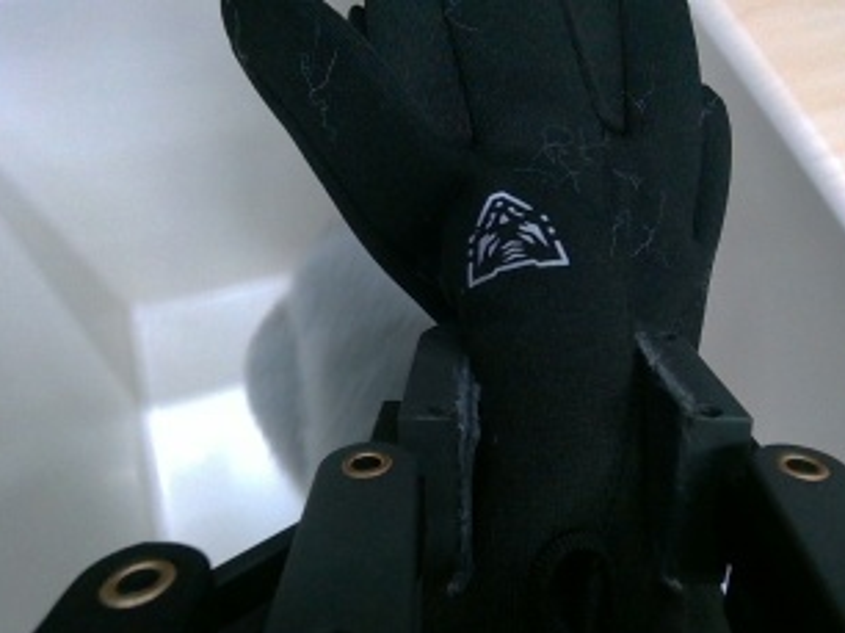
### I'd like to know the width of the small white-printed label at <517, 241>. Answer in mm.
Around 13 millimeters across.

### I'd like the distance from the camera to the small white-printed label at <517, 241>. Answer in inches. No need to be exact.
4 inches from the camera.

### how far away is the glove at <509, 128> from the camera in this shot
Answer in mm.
The depth is 110 millimeters.

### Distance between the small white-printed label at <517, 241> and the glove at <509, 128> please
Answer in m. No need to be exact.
About 0.03 meters apart.

